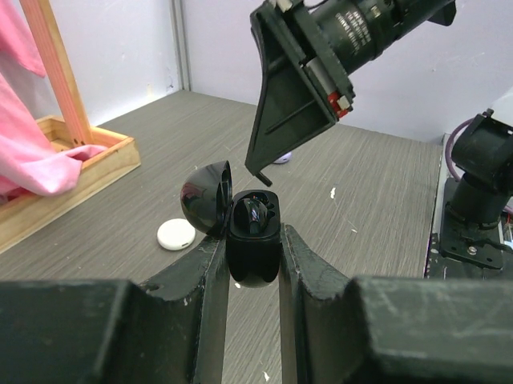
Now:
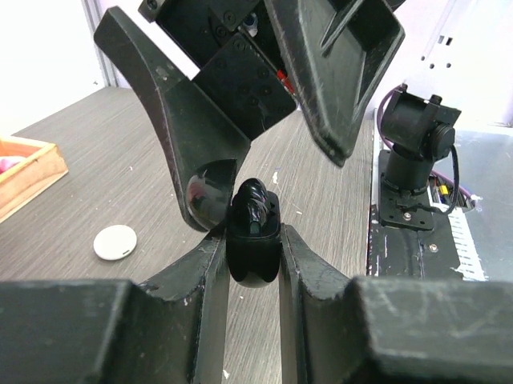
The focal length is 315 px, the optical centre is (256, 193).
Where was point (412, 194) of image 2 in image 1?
[480, 227]
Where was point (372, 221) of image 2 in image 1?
[431, 250]
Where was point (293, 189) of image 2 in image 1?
[350, 206]
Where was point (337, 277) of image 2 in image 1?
on the gripper
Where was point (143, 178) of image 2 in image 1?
hidden
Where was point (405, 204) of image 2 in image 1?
[470, 237]
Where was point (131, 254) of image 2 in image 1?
[189, 246]
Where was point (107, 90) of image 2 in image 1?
[180, 93]
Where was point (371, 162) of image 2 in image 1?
[436, 189]
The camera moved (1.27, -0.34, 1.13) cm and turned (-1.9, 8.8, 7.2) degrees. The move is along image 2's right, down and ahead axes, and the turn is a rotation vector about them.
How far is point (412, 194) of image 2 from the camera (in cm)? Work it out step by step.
Same point in image 1: (480, 227)
Lens distortion: small
With the camera's turn undone = (480, 227) rotated by (1.9, -8.8, -7.2) degrees = (415, 191)
Parallax in x = 415 - 412 = 3 px, too small to triangulate
Depth ~ 46.5 cm
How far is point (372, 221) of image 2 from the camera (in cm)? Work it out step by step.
Same point in image 1: (431, 250)
Lens distortion: small
With the camera's turn undone = (431, 250) rotated by (1.9, -8.8, -7.2) degrees = (376, 218)
Parallax in x = 376 - 372 = 4 px, too small to triangulate
Depth ~ 43.6 cm
